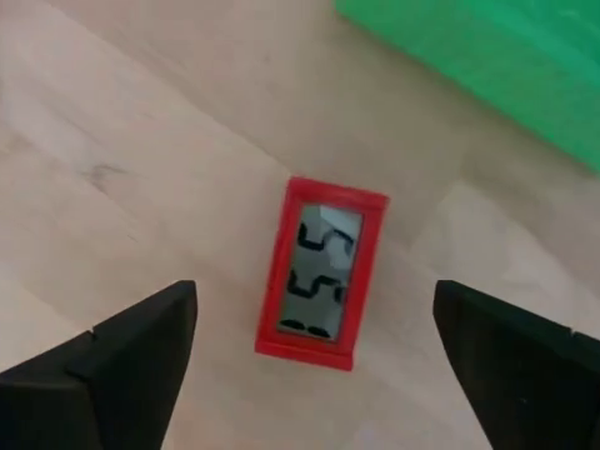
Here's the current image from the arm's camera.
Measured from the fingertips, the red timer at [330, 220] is 4.0 centimeters away.
